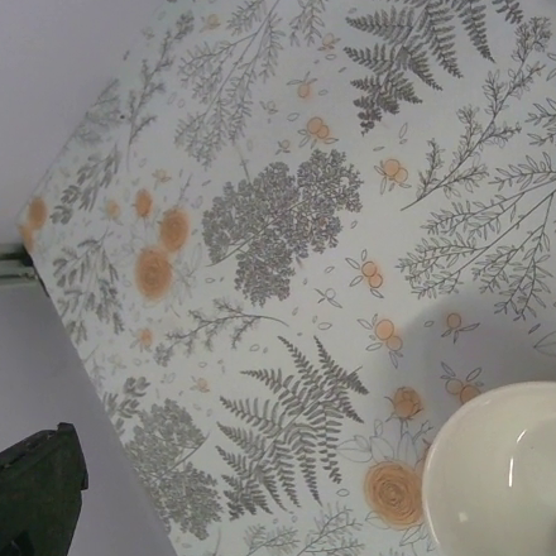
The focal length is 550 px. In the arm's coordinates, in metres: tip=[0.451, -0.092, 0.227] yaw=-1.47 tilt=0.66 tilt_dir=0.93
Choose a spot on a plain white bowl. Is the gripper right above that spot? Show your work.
Plain white bowl: pixel (509, 460)
Where the gripper would land: (546, 318)
Error right in the picture ≈ -0.016 m
Error up in the picture ≈ -0.071 m
Picture right, in the arm's axes = (cos(yaw), sin(yaw)) = (cos(-1.47), sin(-1.47)) = (0.101, -0.995)
Picture up, in the arm's axes = (-sin(yaw), cos(yaw)) = (0.995, 0.101)
Move = error right · picture right + error up · picture up = -0.016 · (0.101, -0.995) + (-0.071) · (0.995, 0.101) = (-0.072, 0.009) m
Goal = tip + move = (0.451, -0.092) + (-0.072, 0.009) = (0.379, -0.083) m
Length of the move = √((-0.072)² + 0.009²) = 0.073 m
Lined up (within 0.02 m)? 0.073 ≥ 0.02, so no
